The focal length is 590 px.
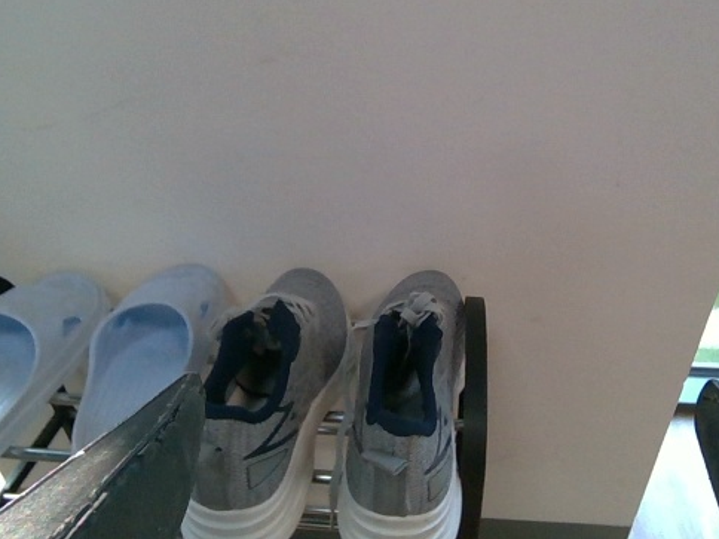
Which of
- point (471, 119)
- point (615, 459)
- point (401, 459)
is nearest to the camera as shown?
point (401, 459)

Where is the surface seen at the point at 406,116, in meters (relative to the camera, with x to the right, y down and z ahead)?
(0.040, -0.129, 0.494)

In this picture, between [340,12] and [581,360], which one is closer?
[340,12]

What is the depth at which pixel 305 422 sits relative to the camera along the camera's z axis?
0.436 metres

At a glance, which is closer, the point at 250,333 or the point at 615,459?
the point at 250,333

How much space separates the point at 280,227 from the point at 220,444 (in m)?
0.235

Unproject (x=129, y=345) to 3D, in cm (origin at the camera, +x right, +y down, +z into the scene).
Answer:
(-19.9, 6.6, 53.2)

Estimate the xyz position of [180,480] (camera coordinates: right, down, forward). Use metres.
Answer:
(-0.027, 0.032, 0.091)

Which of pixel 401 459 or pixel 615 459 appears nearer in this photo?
pixel 401 459

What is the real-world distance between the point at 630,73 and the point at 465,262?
0.214 metres

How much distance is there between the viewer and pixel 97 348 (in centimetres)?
51.0

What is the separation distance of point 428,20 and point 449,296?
235mm

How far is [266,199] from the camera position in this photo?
1.814 ft

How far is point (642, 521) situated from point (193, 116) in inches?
41.06

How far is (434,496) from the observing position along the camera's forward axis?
1.247 ft

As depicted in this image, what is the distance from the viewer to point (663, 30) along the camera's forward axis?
43.0 cm

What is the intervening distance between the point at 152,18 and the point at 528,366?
1.555 feet

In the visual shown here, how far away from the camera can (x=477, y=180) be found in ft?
1.686

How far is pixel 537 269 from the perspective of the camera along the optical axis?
54.9 centimetres

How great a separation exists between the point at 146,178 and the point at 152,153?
0.026 meters

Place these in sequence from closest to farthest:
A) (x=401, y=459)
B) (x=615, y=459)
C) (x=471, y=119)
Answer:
(x=401, y=459)
(x=471, y=119)
(x=615, y=459)

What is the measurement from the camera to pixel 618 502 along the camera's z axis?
0.729 metres

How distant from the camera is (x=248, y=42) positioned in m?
0.481
